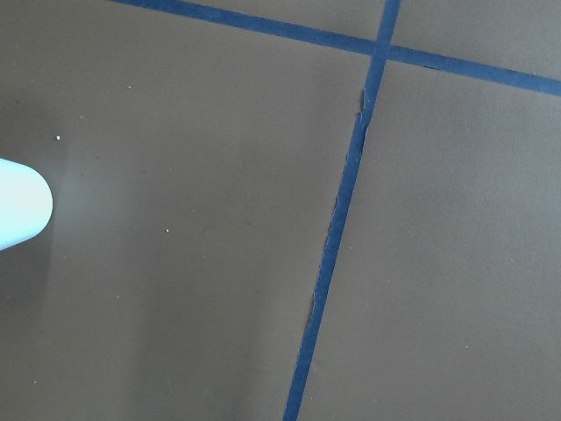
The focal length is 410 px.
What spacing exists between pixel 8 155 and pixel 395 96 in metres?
0.29

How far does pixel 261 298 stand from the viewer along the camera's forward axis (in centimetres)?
29.7

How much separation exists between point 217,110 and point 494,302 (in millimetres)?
239

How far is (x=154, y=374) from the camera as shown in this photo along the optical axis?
1.005ft

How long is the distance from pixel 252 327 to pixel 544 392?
21.4 centimetres

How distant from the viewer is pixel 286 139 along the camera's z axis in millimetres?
289

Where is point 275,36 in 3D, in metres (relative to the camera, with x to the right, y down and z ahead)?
(-0.004, -0.122, 0.286)

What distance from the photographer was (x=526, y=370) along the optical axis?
288 millimetres

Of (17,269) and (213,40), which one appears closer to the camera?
(213,40)

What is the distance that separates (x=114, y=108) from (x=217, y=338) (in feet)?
0.61

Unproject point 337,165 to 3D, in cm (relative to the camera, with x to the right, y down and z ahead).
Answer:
(4.0, -3.1, 28.8)

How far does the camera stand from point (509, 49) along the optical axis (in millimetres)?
276

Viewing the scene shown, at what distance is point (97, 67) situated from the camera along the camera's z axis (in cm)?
29.5

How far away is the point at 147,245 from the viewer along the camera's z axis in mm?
301

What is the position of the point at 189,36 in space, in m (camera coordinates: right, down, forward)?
(-0.066, -0.123, 0.290)

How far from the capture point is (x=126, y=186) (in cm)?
29.9

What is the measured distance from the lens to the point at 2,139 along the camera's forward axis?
30.3 centimetres

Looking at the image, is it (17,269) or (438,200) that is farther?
(17,269)

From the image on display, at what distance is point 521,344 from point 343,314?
12.7 cm

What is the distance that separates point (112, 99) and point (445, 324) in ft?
0.95

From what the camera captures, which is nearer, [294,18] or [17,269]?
[294,18]
